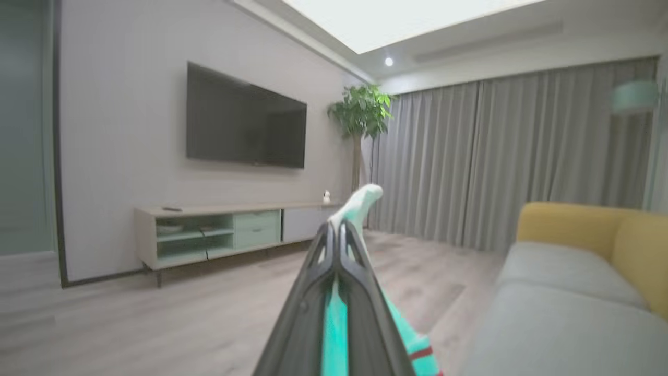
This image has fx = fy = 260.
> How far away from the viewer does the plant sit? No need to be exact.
about 3.1 metres
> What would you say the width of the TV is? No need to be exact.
about 0.7 metres
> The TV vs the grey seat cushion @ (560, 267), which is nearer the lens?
the grey seat cushion
